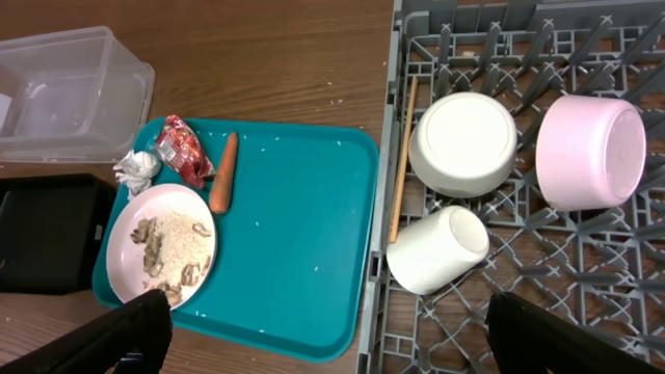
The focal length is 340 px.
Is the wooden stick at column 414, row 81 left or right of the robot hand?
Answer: right
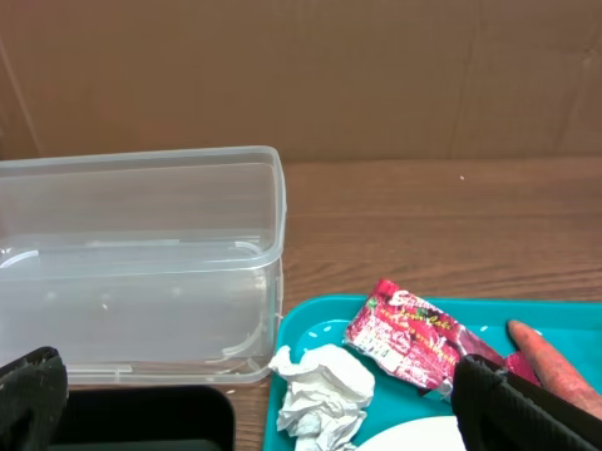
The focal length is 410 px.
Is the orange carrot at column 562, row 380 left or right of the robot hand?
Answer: right
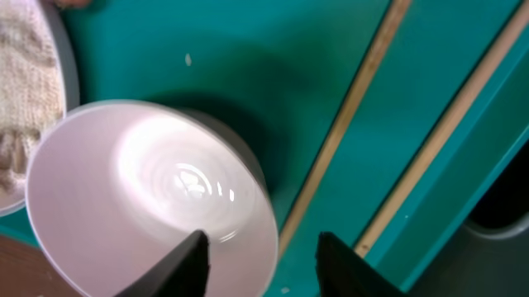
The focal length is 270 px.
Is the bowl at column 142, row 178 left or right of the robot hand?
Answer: left
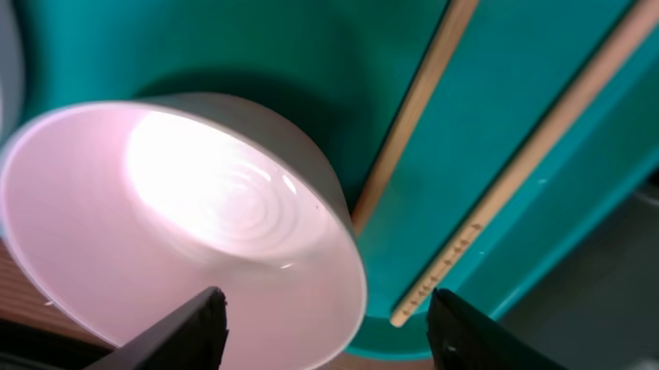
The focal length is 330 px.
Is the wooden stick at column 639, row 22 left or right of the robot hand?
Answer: right
